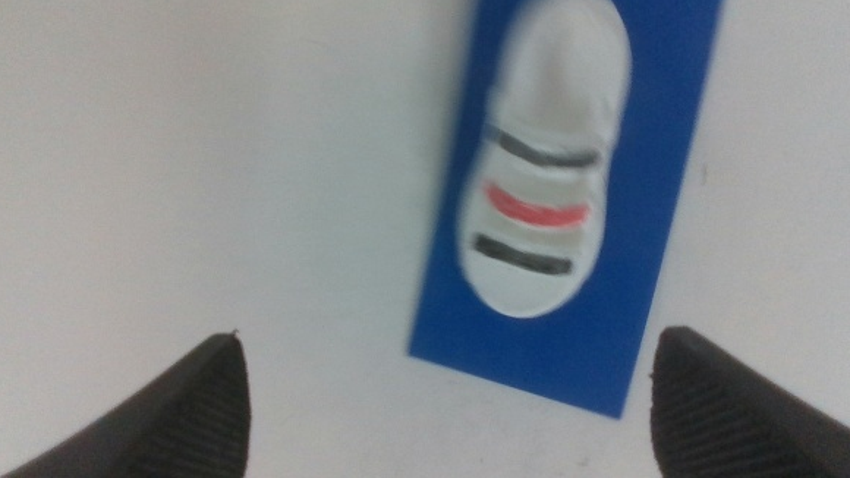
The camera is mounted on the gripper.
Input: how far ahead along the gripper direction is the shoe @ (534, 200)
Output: 5.6 inches
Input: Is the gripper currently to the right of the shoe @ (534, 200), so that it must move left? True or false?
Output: false
